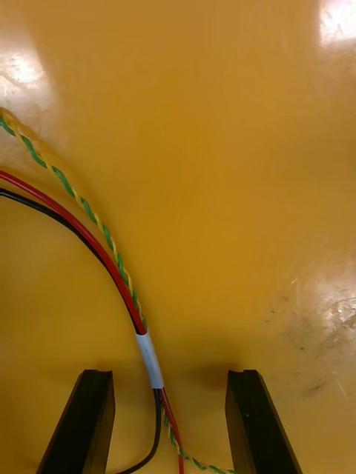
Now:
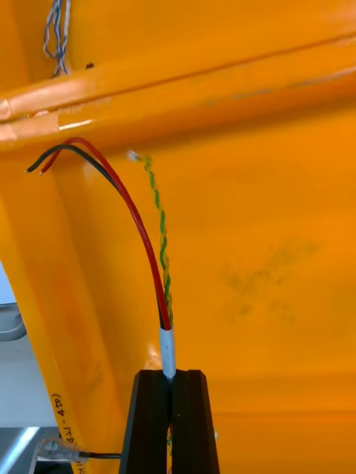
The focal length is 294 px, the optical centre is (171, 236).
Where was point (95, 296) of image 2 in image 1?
out of view
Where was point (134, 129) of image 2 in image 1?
out of view
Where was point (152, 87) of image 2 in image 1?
out of view
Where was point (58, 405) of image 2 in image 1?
out of view
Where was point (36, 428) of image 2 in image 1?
out of view
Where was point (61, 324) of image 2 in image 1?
out of view
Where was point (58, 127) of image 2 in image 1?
out of view
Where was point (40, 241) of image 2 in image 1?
out of view
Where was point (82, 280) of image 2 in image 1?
out of view
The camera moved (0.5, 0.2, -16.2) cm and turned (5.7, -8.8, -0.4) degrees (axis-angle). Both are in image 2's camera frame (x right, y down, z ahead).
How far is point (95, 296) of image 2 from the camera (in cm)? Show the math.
Match in image 1: out of view, so can't triangulate
Depth ≈ 27.1 cm
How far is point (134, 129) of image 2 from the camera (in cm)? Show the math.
Match in image 1: out of view, so can't triangulate
Depth ≈ 18.4 cm
